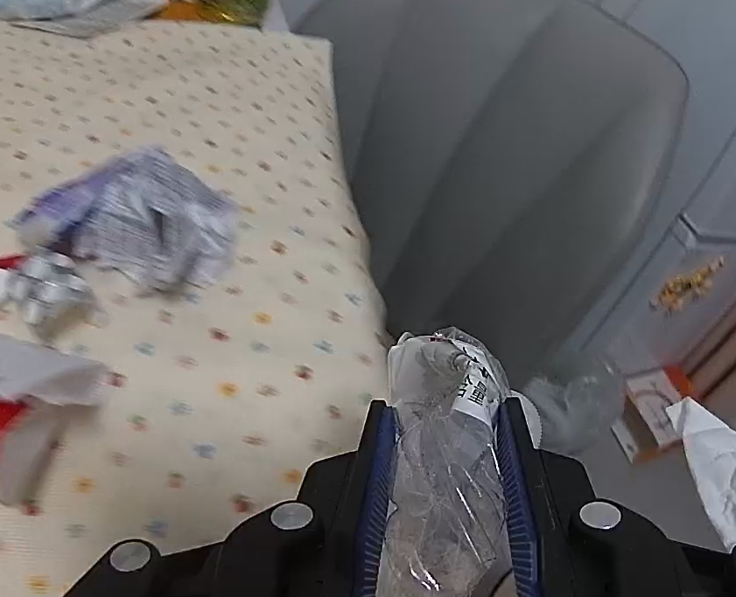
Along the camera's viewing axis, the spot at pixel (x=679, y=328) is 1.129 metres out.
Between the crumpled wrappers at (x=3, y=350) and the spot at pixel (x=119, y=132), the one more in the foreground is the crumpled wrappers at (x=3, y=350).
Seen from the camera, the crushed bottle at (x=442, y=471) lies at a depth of 0.121 metres.
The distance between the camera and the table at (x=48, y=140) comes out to 0.320 metres.
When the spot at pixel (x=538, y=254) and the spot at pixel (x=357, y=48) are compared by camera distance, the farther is the spot at pixel (x=357, y=48).
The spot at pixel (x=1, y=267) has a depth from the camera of 0.225 metres.
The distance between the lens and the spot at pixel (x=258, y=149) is 0.377 metres.
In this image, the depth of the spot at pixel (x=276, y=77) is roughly 0.468 metres.
